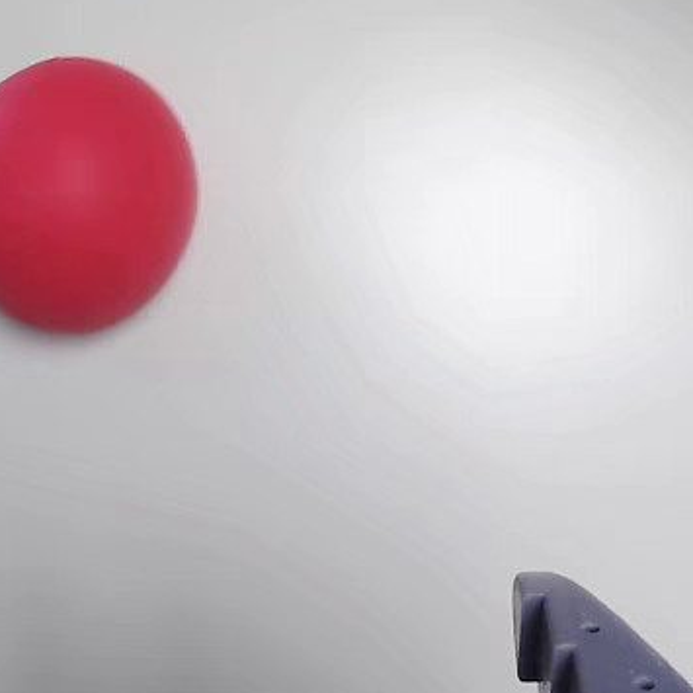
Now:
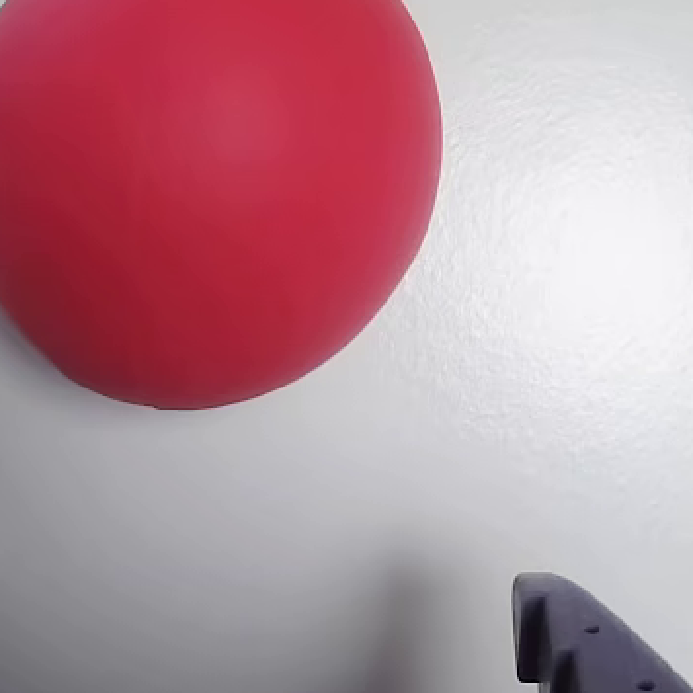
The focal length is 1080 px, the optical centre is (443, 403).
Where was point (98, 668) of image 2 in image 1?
[65, 515]
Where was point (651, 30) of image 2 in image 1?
[343, 73]
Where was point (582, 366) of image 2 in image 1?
[322, 283]
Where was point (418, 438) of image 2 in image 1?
[232, 341]
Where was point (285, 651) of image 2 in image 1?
[173, 483]
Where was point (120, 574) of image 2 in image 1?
[72, 453]
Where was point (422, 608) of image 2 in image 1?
[249, 444]
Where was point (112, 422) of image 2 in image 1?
[58, 362]
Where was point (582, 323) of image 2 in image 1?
[319, 258]
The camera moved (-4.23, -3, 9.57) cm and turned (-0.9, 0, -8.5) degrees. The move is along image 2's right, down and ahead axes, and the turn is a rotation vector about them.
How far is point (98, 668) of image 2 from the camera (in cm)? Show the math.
Same point in image 1: (65, 515)
Lens distortion: too large to triangulate
Estimated depth ≈ 14.8 cm
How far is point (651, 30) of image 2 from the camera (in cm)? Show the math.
Same point in image 1: (343, 73)
Lens distortion: too large to triangulate
Estimated depth ≈ 14.8 cm
